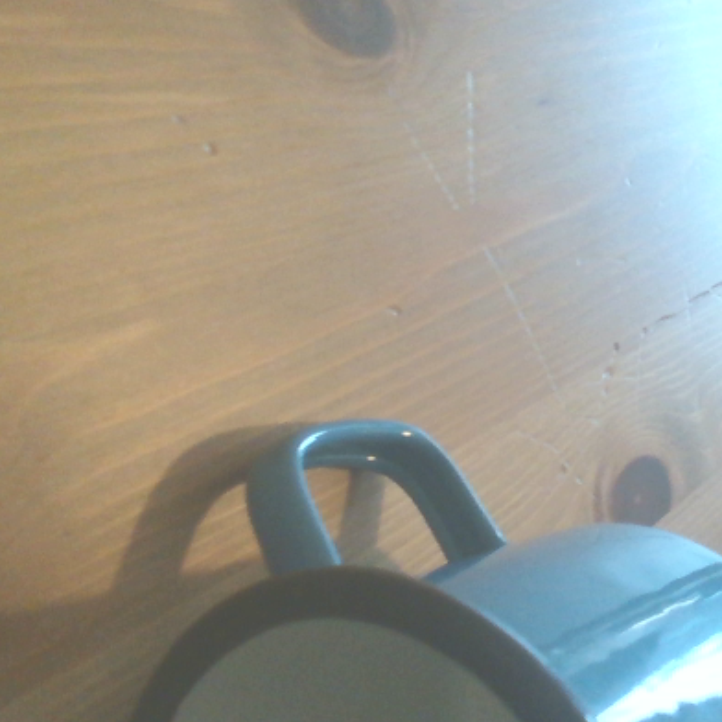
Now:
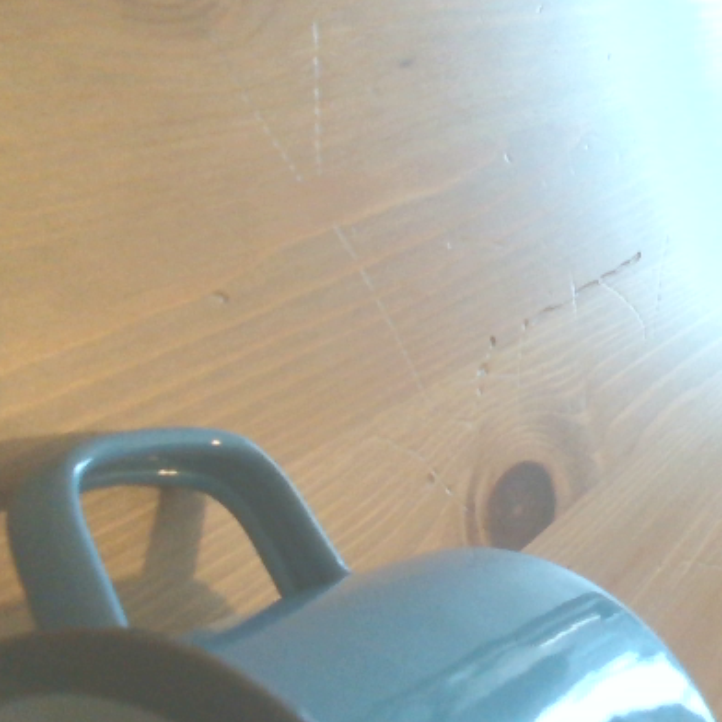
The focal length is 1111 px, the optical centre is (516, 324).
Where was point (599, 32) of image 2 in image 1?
[711, 61]
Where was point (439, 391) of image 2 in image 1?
[570, 391]
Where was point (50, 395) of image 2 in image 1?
[271, 392]
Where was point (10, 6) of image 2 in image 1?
[240, 76]
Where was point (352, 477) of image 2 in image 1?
[499, 466]
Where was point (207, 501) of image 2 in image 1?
[386, 483]
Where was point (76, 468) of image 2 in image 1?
[299, 450]
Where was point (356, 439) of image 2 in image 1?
[502, 433]
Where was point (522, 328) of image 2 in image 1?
[641, 335]
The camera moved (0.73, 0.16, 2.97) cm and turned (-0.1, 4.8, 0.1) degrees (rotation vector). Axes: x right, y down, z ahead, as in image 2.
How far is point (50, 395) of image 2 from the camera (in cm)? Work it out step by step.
Same point in image 1: (271, 392)
Lens distortion: small
Without the rotation = (271, 392) rotated by (0.1, -4.8, -0.1) degrees = (171, 392)
Parallax in x = 171 − 50 = 121 px
Pixels from centre = 171 − 516 = -345 px
Depth = (focal length × move right − pixels from centre × move ahead) / parallax = (1111 × 0.73 − (-345) × 2.97) / 121 = (811.03 − (-1024.65)) / 121 = 1835.68 / 121 = 15.2 cm
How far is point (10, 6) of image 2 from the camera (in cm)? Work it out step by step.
Same point in image 1: (240, 76)
Lens distortion: small
Without the rotation = (240, 76) rotated by (0.1, -4.8, -0.1) degrees = (138, 68)
Parallax in x = 138 − 10 = 128 px
Pixels from centre = 138 − 516 = -378 px
Depth = (focal length × move right − pixels from centre × move ahead) / parallax = (1111 × 0.73 − (-378) × 2.97) / 128 = (811.03 − (-1122.66)) / 128 = 1933.69 / 128 = 15.1 cm
